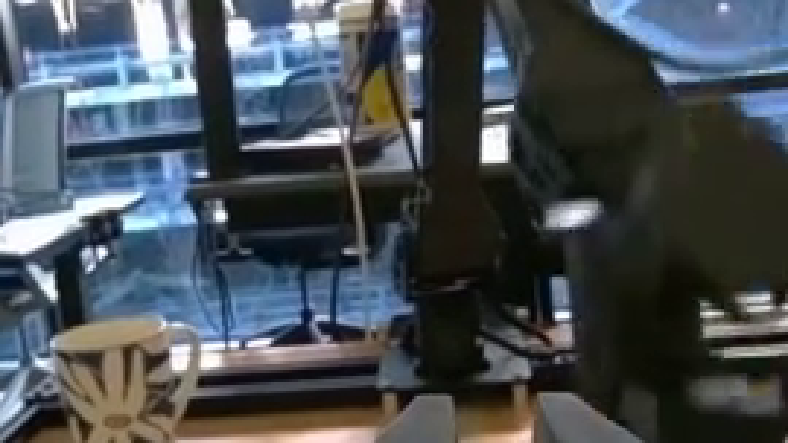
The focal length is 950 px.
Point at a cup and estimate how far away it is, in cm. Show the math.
Position in the image: (124, 386)
Edge pixels: (52, 361), (185, 406)
Size in the image = √((185 − 52)² + (406 − 361)²) = 140 px
Actual size ≈ 10.6 cm
Distance = focal length × actual size / size in the image = 950 × 10.6 / 140 = 71.9 cm
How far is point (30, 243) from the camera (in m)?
2.073
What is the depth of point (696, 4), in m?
3.137
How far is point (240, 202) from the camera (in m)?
1.157
